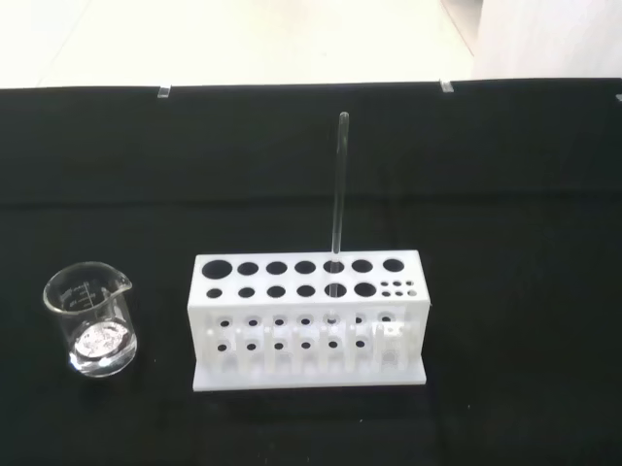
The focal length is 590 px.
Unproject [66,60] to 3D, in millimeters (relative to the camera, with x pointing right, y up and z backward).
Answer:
(-1143, 803, -2775)

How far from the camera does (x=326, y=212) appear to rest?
2.619ft

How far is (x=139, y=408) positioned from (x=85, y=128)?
1.790 ft

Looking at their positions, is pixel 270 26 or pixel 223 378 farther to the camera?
pixel 270 26

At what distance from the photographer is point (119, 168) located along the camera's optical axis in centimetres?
87.0

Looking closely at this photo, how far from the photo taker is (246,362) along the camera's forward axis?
592 mm

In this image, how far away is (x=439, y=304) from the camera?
2.211 ft

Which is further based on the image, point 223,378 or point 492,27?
point 492,27

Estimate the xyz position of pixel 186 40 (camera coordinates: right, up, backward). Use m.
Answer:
(-0.633, 0.962, -2.965)

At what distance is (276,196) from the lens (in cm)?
82.3

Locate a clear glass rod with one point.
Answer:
(338,199)

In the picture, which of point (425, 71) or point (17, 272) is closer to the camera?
point (17, 272)

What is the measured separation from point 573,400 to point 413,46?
103.20 inches

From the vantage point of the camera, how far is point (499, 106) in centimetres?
101.9

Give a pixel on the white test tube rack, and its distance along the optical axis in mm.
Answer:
(307,322), 610 mm

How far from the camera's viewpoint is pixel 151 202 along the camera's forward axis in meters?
0.812

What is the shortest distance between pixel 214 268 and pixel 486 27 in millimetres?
1509

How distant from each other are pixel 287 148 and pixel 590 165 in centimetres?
45.2

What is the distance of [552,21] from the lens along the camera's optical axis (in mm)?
1385
